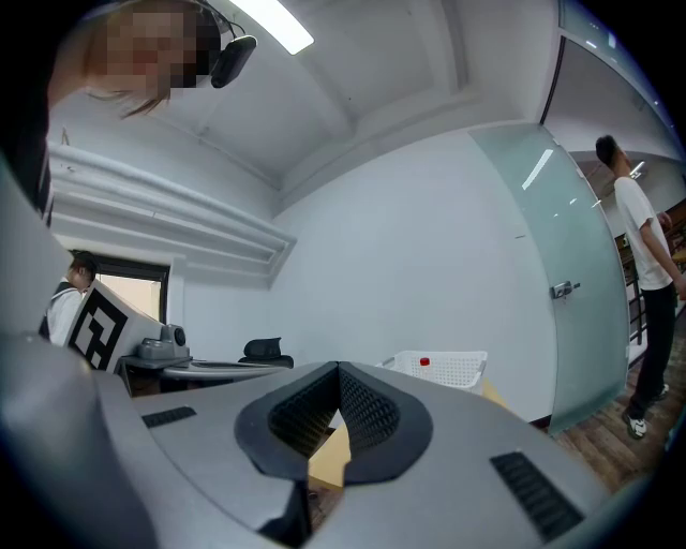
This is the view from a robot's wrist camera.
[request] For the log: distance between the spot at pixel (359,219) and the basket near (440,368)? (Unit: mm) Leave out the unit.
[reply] 1230
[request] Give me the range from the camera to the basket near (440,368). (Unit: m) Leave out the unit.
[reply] 0.557
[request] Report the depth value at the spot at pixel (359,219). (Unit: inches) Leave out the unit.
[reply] 54.0
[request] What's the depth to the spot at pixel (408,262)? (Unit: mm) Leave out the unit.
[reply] 1132
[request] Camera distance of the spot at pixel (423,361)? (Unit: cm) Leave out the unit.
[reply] 49.0
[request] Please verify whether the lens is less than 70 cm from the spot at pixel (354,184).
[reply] nope
